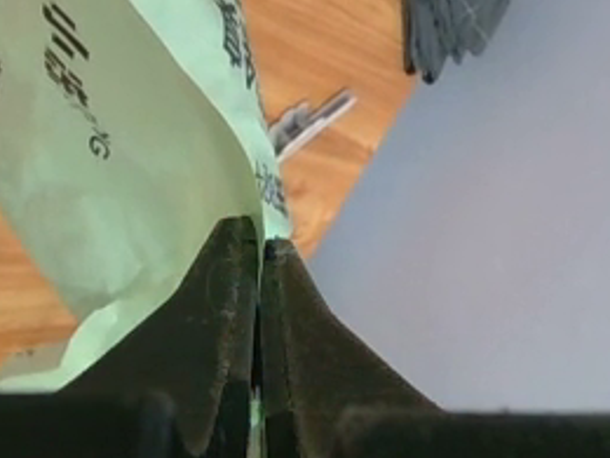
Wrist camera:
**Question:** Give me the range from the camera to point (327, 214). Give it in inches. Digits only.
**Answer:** 35

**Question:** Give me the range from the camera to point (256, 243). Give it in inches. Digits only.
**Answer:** 5

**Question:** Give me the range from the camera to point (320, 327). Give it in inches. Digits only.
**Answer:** 4

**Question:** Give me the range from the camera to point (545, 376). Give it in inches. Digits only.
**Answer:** 34

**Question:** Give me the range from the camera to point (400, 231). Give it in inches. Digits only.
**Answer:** 36

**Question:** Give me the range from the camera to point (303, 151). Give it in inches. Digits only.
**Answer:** 30

